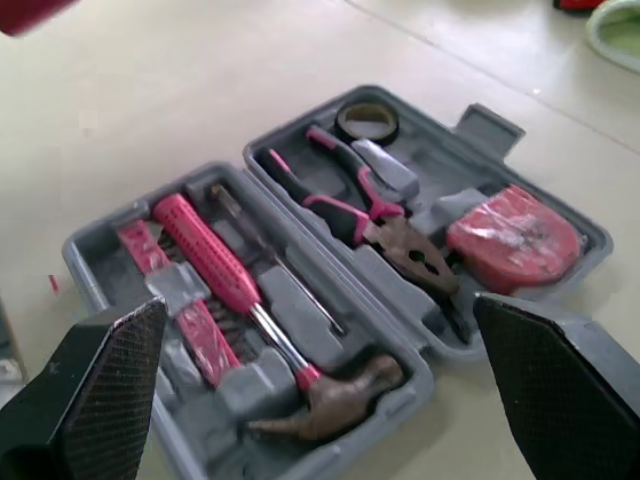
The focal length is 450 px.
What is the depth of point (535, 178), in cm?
28.0
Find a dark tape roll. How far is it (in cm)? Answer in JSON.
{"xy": [371, 120], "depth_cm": 32.0}
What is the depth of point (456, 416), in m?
0.204
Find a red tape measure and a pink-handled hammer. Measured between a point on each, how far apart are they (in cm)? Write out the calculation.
Red tape measure: pixel (512, 238), depth ≈ 23.3 cm
Pink-handled hammer: pixel (246, 304), depth ≈ 23.8 cm
Offset in the image plane ≈ 14.2 cm
Depth offset = 23.8 - 23.3 = 0.5 cm
Distance = √(offset in the image plane² + depth offset²) = √(14.2² + 0.5²) = 14.2 cm
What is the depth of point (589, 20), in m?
0.381
